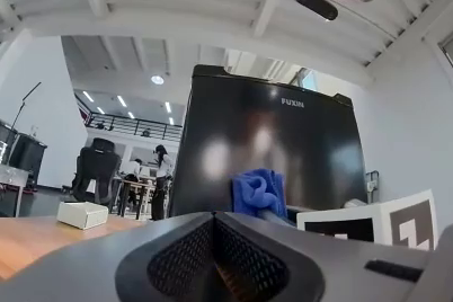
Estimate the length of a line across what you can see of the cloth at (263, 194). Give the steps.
Actual span ≈ 7.7 cm
Edge pixels: (231, 194), (284, 194)
Apparent span = 284 − 231 = 53 px
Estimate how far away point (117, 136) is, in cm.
522.6
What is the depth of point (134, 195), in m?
3.84
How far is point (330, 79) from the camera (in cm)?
286.5
